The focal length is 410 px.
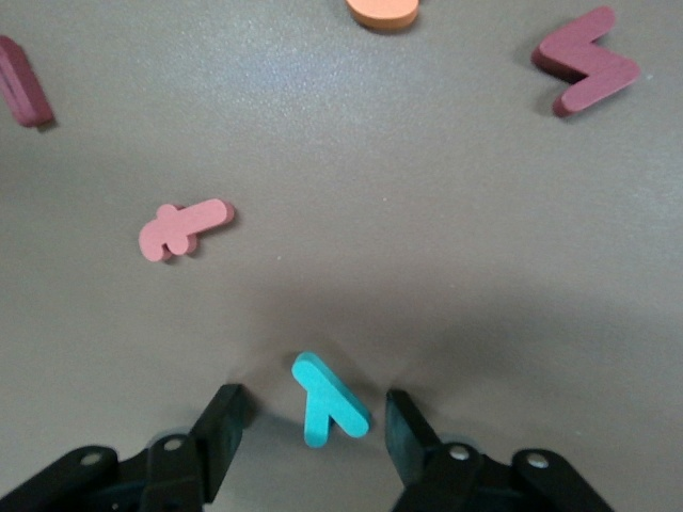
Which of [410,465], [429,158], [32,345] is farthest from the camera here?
[32,345]

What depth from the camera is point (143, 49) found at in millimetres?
140

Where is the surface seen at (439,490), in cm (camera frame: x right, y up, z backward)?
(2.1, -5.1, -9.0)

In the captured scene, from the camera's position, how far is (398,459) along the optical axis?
12.9 cm

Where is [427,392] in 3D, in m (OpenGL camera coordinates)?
(0.030, -0.049, -0.149)

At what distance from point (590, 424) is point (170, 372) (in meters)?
0.15

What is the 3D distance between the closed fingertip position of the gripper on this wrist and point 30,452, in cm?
11.9

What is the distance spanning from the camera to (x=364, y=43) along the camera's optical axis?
13.3cm

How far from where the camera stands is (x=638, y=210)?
0.438 ft

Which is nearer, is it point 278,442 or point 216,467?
point 216,467

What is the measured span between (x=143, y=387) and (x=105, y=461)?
0.190 ft

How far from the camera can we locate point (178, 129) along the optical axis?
0.468ft

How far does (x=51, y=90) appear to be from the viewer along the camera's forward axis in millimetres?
145

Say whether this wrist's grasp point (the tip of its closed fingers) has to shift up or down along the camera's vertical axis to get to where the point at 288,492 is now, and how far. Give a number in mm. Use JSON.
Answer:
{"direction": "down", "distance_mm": 32}

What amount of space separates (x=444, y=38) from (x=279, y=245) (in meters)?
0.09

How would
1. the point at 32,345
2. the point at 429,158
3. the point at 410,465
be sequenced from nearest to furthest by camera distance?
the point at 410,465
the point at 429,158
the point at 32,345

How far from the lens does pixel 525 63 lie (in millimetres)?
130

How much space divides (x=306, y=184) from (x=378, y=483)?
11.5 centimetres

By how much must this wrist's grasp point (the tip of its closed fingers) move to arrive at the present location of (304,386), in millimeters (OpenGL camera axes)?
(-3, 15, 20)

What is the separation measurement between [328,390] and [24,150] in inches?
5.51

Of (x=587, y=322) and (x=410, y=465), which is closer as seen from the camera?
(x=410, y=465)

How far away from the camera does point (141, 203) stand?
14.8cm

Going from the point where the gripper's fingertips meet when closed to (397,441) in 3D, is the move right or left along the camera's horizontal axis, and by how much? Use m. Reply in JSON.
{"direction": "right", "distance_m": 0.028}

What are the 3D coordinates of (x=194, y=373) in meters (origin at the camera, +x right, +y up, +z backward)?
(-0.056, -0.044, -0.156)

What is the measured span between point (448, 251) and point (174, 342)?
106 millimetres

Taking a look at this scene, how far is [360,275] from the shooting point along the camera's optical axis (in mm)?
145

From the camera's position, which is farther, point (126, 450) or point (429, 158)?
point (126, 450)
